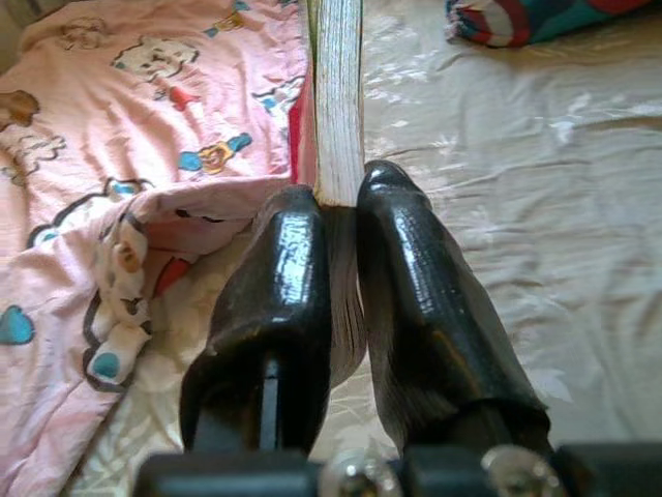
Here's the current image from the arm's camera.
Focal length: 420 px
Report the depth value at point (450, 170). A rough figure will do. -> Estimated at 0.60 m.
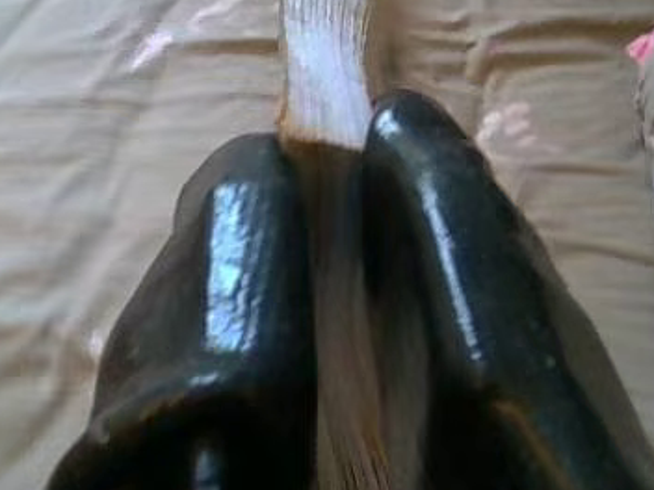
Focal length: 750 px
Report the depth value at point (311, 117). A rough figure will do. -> Estimated at 0.08 m.
